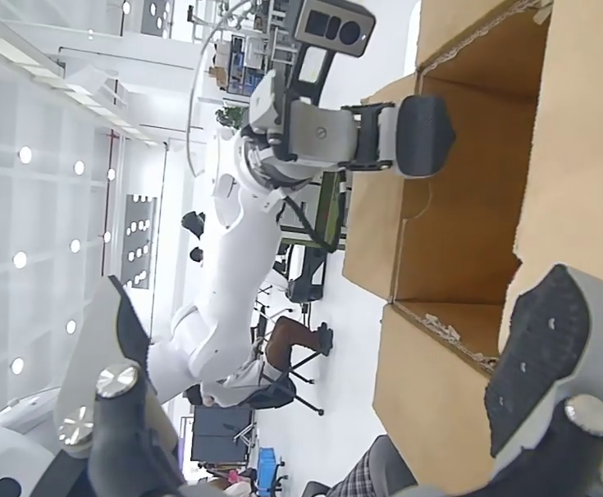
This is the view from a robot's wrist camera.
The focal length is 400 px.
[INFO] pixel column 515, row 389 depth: 83 millimeters
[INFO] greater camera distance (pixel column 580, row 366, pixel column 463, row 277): pixel column 463, row 277
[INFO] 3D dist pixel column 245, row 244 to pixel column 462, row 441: 276 millimeters
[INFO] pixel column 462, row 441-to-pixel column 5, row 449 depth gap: 133 millimeters
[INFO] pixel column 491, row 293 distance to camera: 432 millimeters
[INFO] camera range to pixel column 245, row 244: 423 millimeters
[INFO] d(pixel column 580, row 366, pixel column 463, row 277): 378 millimeters
